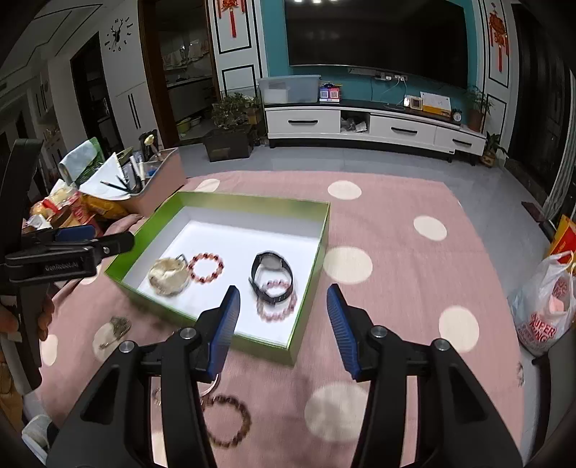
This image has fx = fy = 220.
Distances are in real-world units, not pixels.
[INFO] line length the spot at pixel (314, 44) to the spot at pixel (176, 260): 1963 millimetres
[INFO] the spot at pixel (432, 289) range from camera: 259 millimetres
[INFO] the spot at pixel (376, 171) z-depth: 1425 millimetres
